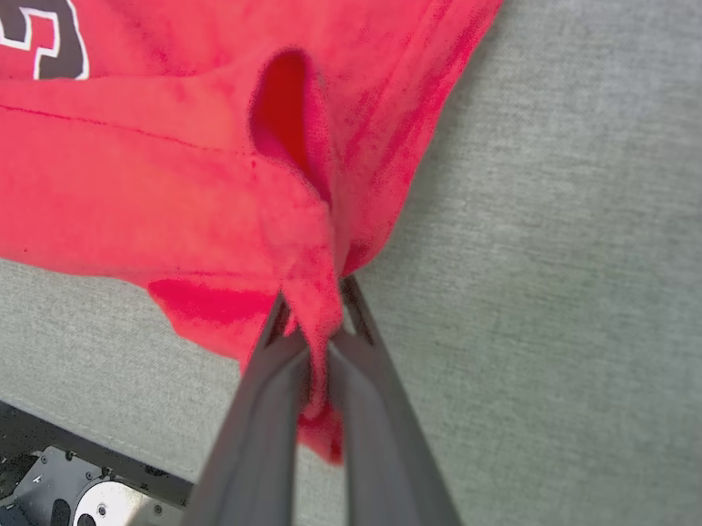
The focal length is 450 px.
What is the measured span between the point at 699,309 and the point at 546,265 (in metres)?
0.039

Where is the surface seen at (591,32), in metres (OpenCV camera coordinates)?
(0.065, -0.063, 0.122)

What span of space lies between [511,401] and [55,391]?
0.175 m

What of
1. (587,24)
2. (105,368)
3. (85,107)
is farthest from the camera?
(105,368)

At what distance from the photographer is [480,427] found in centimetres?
13.7

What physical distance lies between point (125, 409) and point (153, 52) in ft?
0.436

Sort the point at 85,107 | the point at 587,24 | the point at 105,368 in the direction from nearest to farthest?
the point at 587,24 < the point at 85,107 < the point at 105,368

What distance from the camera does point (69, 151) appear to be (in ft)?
0.475

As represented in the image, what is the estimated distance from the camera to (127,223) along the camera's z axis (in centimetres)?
14.1

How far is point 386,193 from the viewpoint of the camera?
129mm

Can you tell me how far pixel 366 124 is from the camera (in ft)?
0.421

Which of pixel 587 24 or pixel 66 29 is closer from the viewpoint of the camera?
pixel 587 24

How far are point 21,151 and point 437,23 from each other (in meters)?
0.148

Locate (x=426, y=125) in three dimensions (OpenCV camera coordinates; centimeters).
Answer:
(2.1, -3.9, 12.7)

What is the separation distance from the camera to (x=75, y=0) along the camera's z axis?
0.473 ft

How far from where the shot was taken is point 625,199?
0.405ft

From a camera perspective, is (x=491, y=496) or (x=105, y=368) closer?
(x=491, y=496)

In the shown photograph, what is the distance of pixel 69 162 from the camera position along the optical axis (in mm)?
145

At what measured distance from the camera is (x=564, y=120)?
12.5 centimetres

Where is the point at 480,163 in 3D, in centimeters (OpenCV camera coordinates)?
(3.7, -2.8, 13.0)

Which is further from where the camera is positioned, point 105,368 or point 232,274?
point 105,368

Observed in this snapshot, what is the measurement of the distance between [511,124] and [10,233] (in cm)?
17.9

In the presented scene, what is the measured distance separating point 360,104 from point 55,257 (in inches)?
4.83
